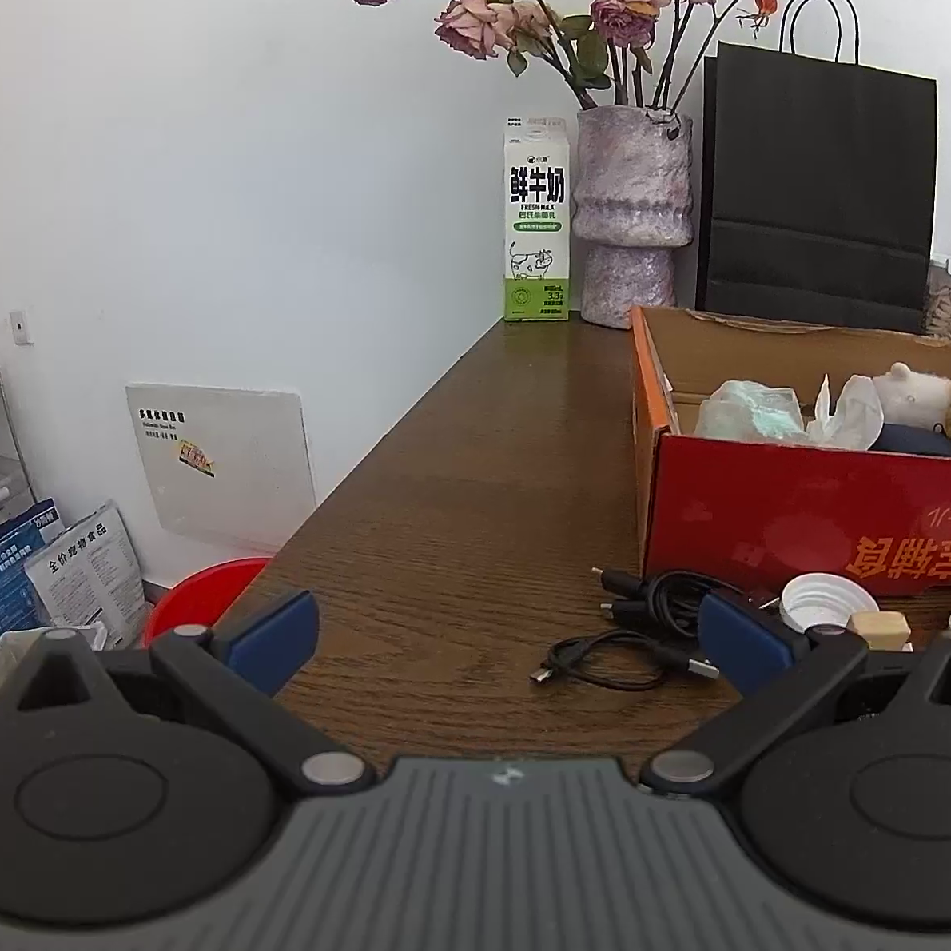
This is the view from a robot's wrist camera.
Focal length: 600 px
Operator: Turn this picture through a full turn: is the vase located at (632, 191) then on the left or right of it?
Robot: right
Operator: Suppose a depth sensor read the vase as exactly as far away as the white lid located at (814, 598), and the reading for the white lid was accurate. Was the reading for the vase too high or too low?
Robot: too low
